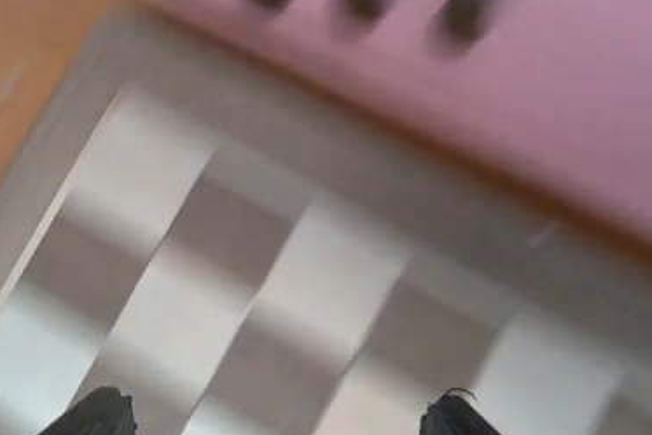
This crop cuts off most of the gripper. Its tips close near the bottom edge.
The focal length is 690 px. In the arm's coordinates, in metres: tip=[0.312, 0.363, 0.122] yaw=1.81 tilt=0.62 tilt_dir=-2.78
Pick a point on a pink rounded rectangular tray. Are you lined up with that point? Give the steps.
Pink rounded rectangular tray: pixel (649, 74)
Going straight down, the gripper lands at: (313, 372)
Error right in the image ≈ 0.102 m
Error up in the image ≈ 0.088 m
Image right, in the arm's axes = (cos(yaw), sin(yaw)) = (cos(1.81), sin(1.81)) = (-0.237, 0.972)
Image up, in the arm's axes = (-sin(yaw), cos(yaw)) = (-0.972, -0.237)
Move = error right × image right + error up × image up = 0.102 × (-0.237, 0.972) + 0.088 × (-0.972, -0.237) = (-0.110, 0.078) m
New position = tip + move = (0.312, 0.363) + (-0.110, 0.078) = (0.202, 0.441) m
Distance to move = √((-0.110)² + 0.078²) = 0.135 m
Lined up (within 0.02 m)? 0.135 ≥ 0.02, so no
